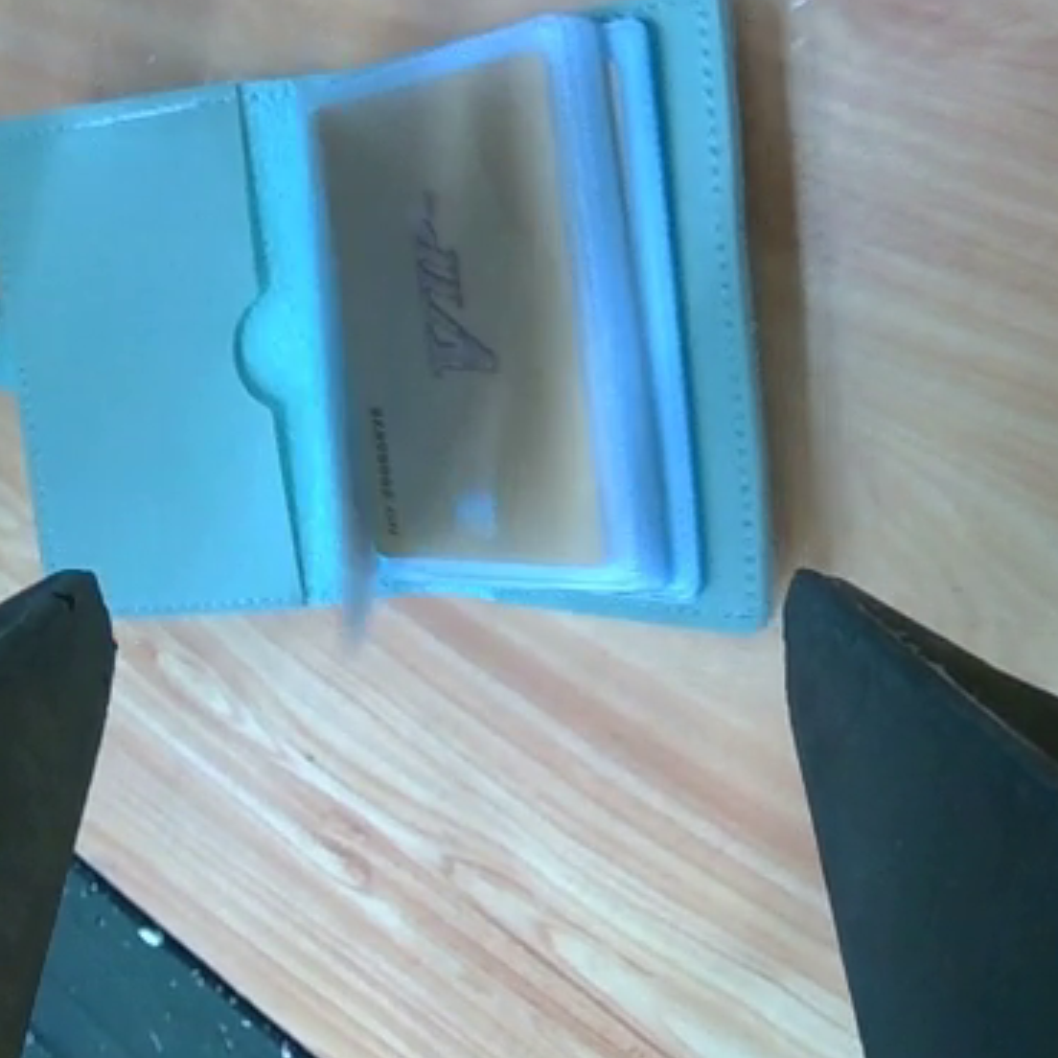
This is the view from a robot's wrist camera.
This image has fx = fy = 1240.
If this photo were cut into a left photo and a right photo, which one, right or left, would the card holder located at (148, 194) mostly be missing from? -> right
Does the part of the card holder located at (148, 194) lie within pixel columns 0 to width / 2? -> yes
